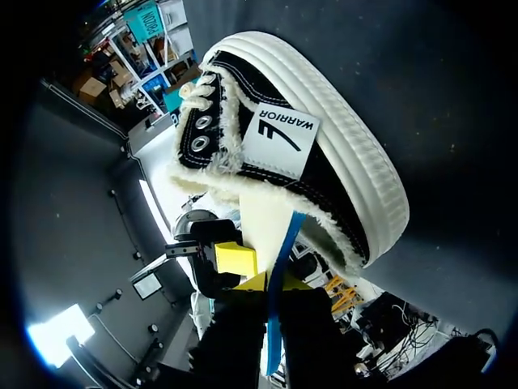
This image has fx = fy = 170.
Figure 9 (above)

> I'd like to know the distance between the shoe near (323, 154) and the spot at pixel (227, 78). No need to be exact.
approx. 0.09 m
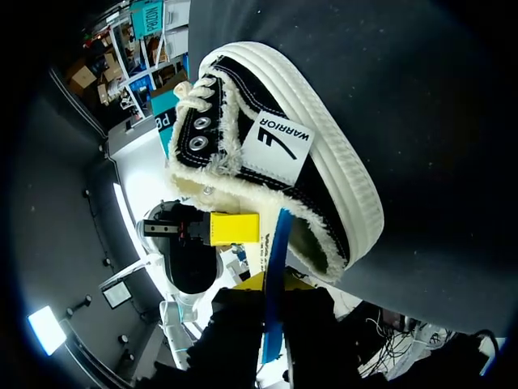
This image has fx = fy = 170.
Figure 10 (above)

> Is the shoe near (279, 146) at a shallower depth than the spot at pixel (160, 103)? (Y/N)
Y
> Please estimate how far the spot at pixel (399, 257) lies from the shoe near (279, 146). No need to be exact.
approx. 0.12 m
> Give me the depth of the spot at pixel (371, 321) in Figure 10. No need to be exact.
approx. 0.81 m
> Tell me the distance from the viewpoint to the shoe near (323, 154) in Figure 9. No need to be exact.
approx. 0.08 m
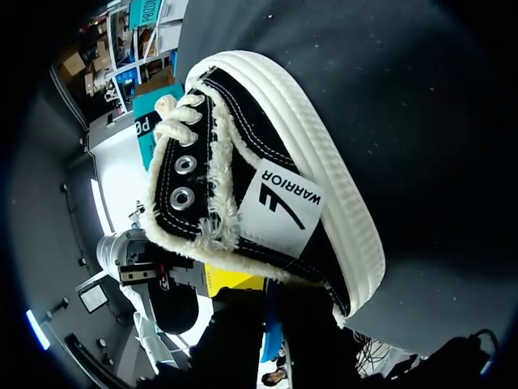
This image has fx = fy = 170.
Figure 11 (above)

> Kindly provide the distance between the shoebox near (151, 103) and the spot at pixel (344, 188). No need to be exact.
approx. 0.48 m
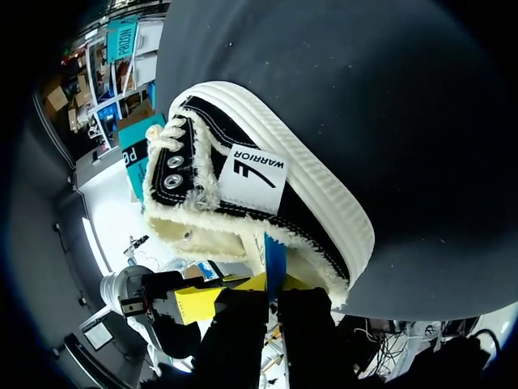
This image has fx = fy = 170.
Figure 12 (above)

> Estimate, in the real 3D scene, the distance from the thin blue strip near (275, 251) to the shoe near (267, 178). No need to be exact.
approx. 0.04 m
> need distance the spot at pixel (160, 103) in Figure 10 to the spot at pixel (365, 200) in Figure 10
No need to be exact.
approx. 0.53 m
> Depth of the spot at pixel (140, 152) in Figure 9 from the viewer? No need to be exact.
approx. 2.52 m
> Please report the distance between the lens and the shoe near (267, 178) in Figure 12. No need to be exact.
approx. 0.09 m
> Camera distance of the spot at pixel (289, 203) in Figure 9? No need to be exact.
approx. 0.08 m
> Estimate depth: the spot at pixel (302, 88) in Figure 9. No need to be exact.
approx. 0.08 m
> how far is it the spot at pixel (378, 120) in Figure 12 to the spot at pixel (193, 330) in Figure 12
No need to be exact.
approx. 0.25 m
